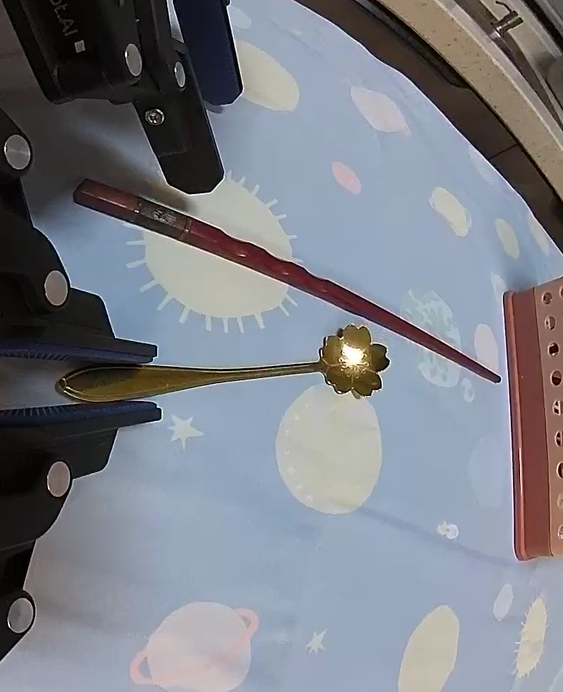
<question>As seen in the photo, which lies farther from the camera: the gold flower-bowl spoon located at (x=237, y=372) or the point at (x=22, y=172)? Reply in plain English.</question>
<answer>The gold flower-bowl spoon located at (x=237, y=372), by depth.</answer>
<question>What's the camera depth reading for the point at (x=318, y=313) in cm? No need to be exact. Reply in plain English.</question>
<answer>Somewhere near 17 cm.</answer>
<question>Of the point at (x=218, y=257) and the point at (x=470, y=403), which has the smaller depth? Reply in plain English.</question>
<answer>It's the point at (x=218, y=257).</answer>
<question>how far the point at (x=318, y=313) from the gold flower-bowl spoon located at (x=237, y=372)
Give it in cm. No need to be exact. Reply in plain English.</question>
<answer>About 5 cm, straight-line.</answer>
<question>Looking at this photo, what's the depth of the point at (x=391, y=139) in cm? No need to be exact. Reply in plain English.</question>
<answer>Close to 25 cm.</answer>
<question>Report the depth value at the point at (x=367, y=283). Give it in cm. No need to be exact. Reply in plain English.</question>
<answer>Its depth is about 20 cm.</answer>
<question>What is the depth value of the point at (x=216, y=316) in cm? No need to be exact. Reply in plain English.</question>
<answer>I'd estimate 15 cm.</answer>
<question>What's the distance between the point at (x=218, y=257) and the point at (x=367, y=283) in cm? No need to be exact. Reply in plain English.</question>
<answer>It comes to 7 cm.</answer>
